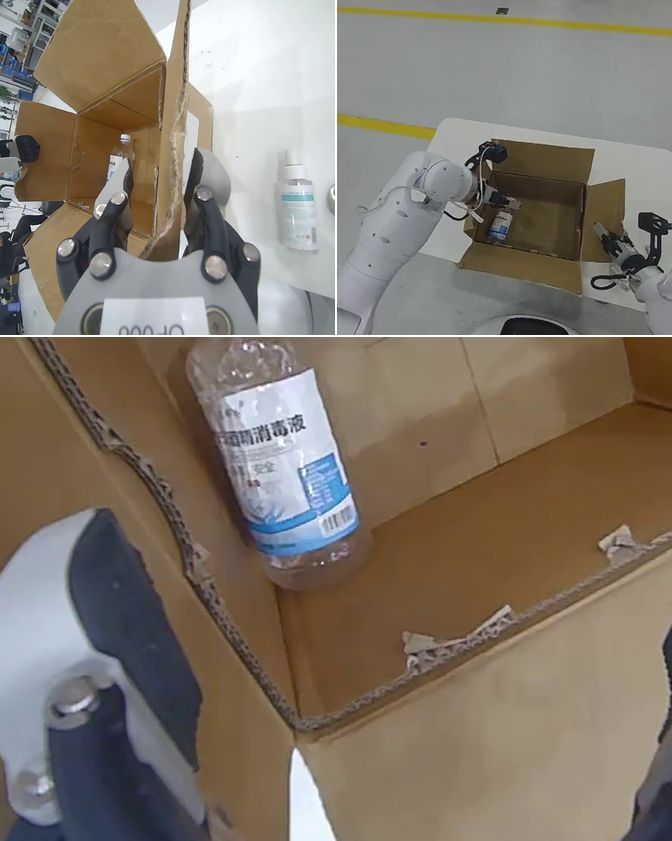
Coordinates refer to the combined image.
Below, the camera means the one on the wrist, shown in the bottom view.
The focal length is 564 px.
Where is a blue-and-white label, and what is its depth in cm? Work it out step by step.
Pixel: (276, 480)
Edge pixels: (260, 387), (310, 550)
Span in pixels = √((310 − 260)² + (550 − 387)²) = 170 px
Actual span ≈ 9.0 cm
Distance = focal length × actual span ÷ span in pixels = 564 × 9.0 ÷ 170 = 29.9 cm
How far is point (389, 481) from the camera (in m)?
0.377
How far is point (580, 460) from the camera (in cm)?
36.0
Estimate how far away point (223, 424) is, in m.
0.282
